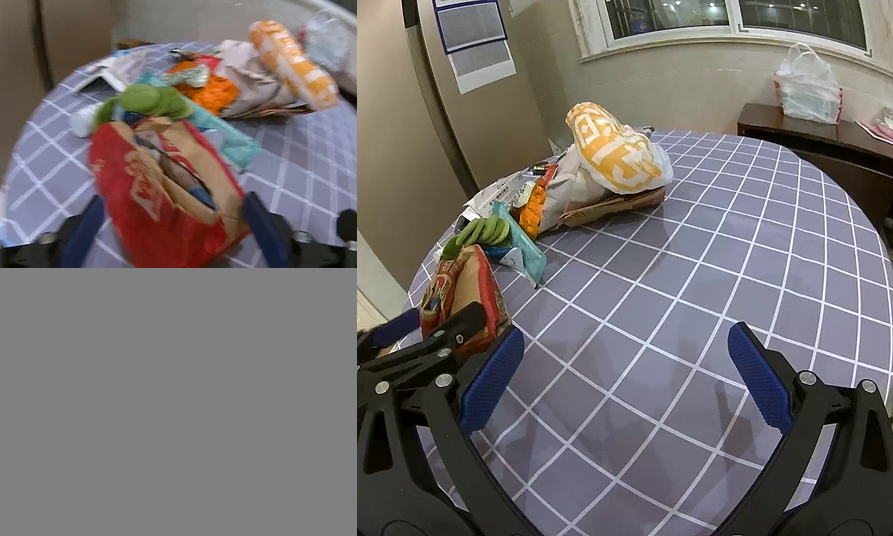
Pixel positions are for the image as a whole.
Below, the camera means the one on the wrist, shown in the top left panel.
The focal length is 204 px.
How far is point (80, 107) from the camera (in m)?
0.220
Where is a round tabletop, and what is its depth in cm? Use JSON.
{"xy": [320, 179], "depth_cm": 16.8}
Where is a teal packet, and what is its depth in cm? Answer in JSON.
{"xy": [226, 135], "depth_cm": 17.7}
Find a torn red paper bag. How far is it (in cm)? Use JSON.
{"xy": [158, 202], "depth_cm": 10.3}
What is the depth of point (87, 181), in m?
0.150
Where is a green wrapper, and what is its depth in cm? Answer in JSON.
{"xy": [145, 101], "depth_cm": 16.7}
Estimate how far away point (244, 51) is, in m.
0.237
